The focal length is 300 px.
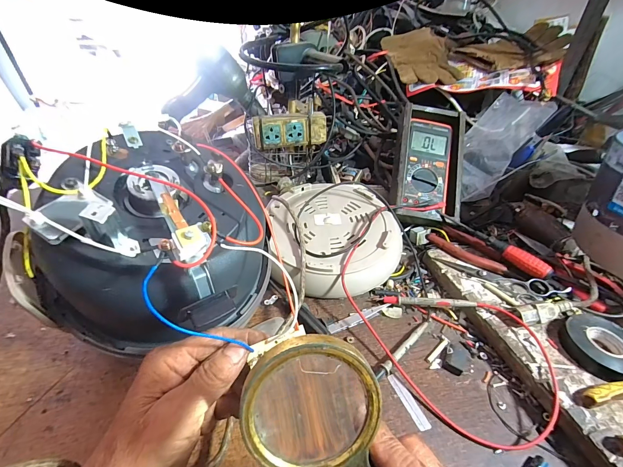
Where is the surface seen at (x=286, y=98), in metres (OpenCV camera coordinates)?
(-0.046, -0.251, 0.559)

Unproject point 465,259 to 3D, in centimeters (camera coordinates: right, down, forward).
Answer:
(22.6, 3.8, 44.0)

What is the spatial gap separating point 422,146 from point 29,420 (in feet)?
2.000

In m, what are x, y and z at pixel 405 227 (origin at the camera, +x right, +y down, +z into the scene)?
(0.169, -0.010, 0.540)

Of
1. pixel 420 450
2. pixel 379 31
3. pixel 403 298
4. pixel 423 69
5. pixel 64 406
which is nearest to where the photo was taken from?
pixel 420 450

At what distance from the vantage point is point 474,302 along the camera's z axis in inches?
14.80

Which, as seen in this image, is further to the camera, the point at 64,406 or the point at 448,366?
the point at 448,366

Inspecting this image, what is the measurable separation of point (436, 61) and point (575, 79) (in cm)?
28.1

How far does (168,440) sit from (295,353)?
104mm

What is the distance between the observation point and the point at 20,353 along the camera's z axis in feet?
1.034

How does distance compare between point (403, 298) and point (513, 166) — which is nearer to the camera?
point (403, 298)

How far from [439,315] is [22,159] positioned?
45.4 centimetres

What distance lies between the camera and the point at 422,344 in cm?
36.4

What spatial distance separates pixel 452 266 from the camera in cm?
43.2

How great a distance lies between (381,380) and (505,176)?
1.503 ft

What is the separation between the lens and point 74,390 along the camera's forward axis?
0.295 metres

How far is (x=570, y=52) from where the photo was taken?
0.554 metres

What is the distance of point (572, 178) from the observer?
1.761 feet

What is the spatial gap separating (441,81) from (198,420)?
29.02 inches

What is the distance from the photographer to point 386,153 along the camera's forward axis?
1.973 ft

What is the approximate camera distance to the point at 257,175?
64.0 centimetres

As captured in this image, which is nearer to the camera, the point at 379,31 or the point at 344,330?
the point at 344,330

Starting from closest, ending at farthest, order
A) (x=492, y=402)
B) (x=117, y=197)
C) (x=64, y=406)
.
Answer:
(x=117, y=197) → (x=64, y=406) → (x=492, y=402)
